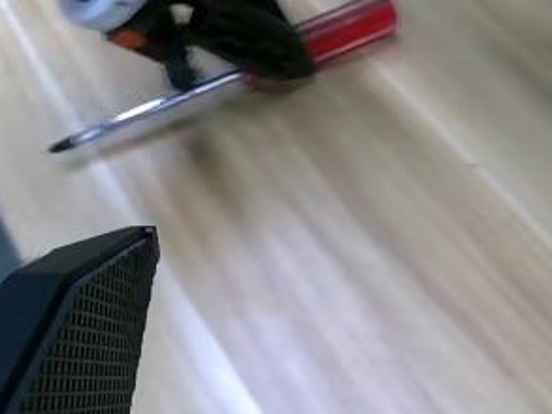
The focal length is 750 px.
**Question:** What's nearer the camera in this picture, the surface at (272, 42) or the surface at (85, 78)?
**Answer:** That's the surface at (272, 42).

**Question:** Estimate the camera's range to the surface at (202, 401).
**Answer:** The depth is 0.301 meters.

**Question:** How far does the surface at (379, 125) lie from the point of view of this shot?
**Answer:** Approximately 0.357 meters.

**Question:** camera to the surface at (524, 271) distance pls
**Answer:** Estimated at 0.309 meters.

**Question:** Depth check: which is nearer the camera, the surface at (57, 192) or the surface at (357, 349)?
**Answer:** Closer: the surface at (357, 349)

